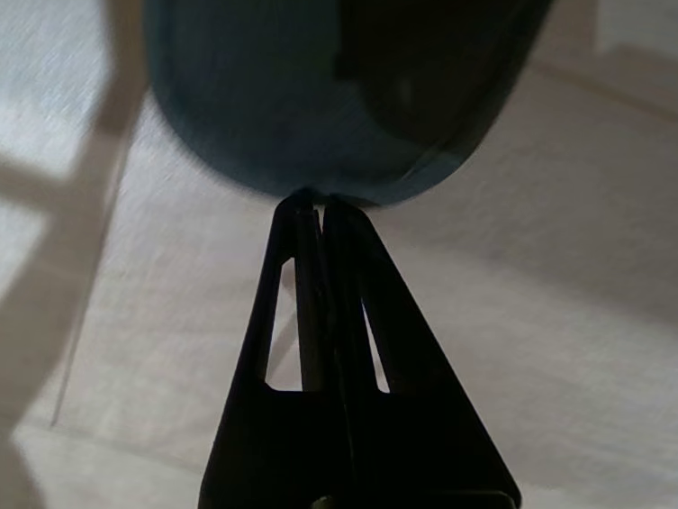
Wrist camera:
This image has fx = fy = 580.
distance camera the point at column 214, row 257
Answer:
approximately 8.1 inches
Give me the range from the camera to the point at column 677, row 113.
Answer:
approximately 7.8 inches
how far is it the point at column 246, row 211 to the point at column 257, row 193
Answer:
approximately 0.3 inches
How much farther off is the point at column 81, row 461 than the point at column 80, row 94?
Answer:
approximately 1.8 inches
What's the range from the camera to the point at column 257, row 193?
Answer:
approximately 7.7 inches
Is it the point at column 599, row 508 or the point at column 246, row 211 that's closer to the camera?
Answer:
the point at column 246, row 211
